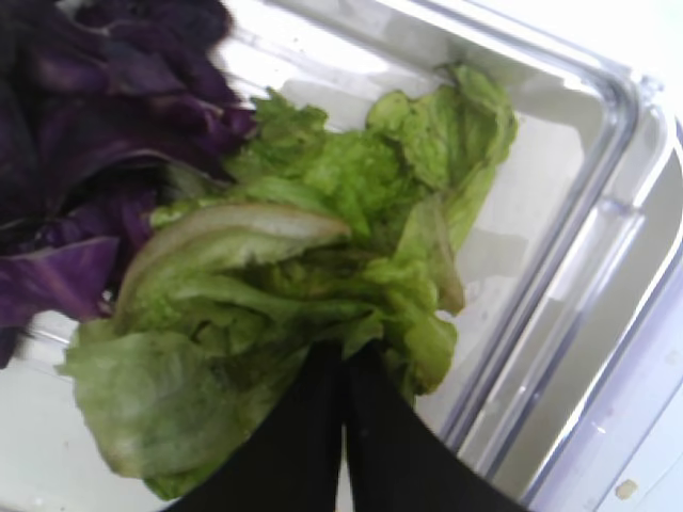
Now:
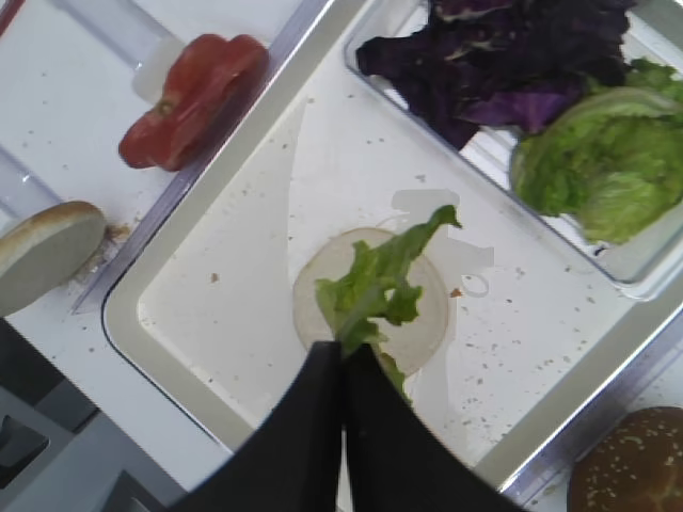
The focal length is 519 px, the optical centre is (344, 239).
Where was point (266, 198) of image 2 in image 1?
out of view
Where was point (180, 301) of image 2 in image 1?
out of view
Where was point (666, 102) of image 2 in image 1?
[297, 228]
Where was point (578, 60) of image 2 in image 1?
[66, 180]
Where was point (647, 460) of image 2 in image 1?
out of view
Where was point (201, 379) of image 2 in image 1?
out of view
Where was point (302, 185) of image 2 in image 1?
out of view
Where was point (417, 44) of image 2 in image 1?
out of view
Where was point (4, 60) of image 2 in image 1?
out of view
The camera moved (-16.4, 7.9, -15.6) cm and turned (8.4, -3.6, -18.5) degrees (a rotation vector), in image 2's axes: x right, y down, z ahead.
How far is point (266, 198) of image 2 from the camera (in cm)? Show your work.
Same point in image 1: out of view, so can't triangulate
Estimated depth ≈ 33.6 cm
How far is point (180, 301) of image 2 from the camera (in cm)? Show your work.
Same point in image 1: out of view, so can't triangulate
Estimated depth ≈ 35.1 cm
